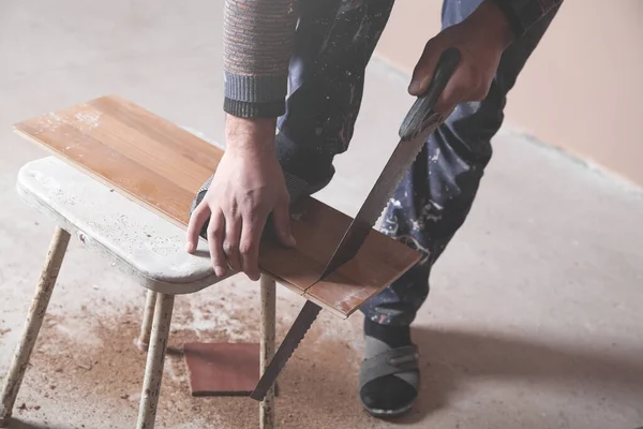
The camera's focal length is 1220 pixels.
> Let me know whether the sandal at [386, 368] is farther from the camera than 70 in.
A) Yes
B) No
A) Yes
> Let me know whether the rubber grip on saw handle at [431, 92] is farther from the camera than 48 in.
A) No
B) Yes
B) Yes
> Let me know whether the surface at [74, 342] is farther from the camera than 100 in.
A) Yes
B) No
B) No
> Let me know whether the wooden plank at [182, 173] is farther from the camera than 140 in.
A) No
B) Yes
A) No
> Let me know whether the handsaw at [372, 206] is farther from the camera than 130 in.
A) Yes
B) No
B) No
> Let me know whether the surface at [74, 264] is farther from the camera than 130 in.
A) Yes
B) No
B) No
